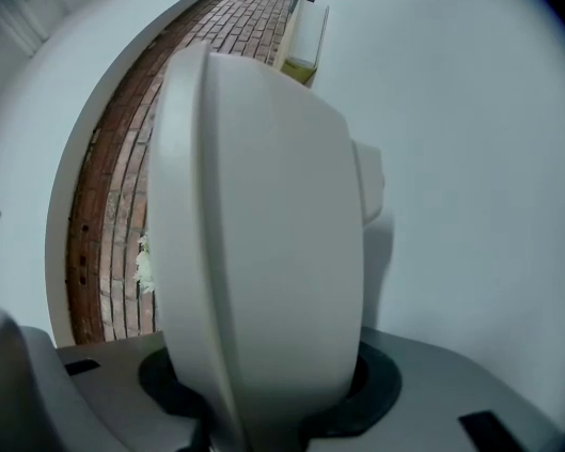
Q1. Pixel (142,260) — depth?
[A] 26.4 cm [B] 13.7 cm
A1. [A] 26.4 cm

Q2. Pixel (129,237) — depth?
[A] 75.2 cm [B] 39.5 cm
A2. [B] 39.5 cm

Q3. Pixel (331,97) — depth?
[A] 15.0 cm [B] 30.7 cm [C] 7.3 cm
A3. [A] 15.0 cm

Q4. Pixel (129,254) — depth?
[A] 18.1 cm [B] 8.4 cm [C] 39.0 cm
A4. [C] 39.0 cm

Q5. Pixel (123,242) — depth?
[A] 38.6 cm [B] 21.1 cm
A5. [A] 38.6 cm

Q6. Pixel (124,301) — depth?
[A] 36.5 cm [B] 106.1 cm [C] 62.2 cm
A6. [A] 36.5 cm

